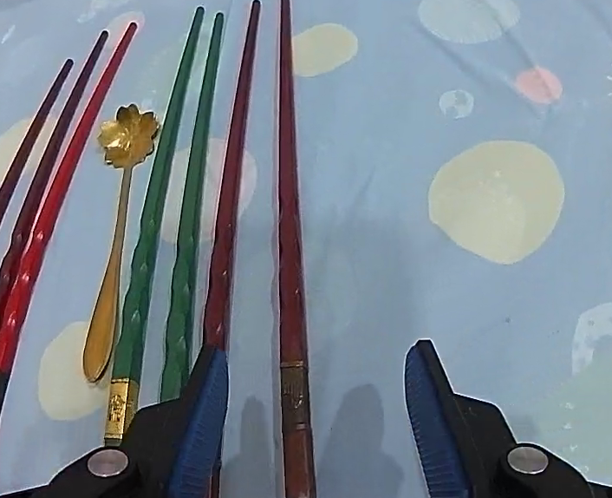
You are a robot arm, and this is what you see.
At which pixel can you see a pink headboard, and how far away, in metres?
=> Not found
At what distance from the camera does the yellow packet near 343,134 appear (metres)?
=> Not in frame
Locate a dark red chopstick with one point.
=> 233,180
